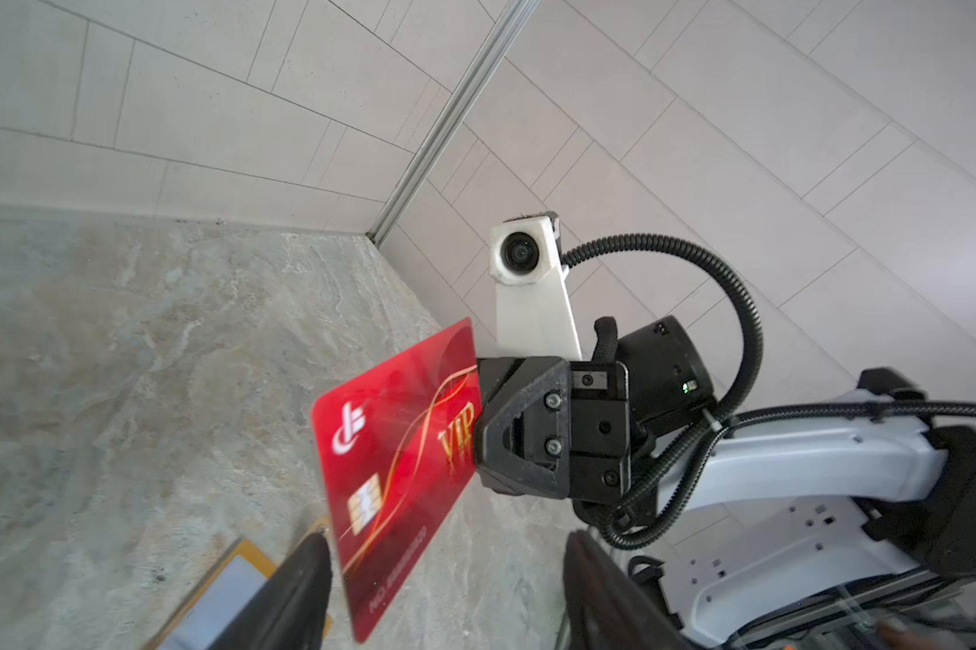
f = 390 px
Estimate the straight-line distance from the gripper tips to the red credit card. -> 0.033 m.
